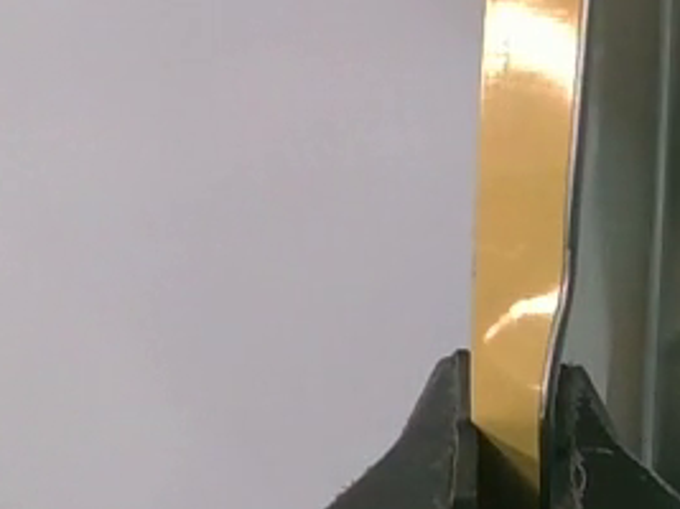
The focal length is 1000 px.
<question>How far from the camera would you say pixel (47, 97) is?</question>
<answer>about 601 mm</answer>
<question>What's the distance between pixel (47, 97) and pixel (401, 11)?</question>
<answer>about 208 mm</answer>
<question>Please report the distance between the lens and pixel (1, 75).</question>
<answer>about 596 mm</answer>
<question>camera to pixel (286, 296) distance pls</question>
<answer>about 641 mm</answer>
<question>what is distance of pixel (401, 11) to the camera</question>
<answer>about 610 mm</answer>
